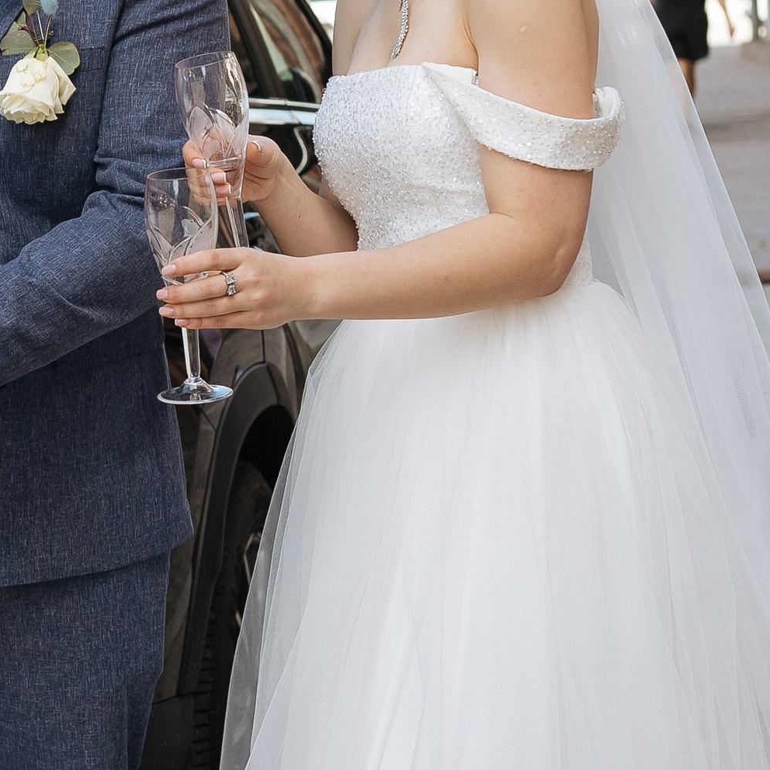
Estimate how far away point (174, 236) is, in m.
2.54
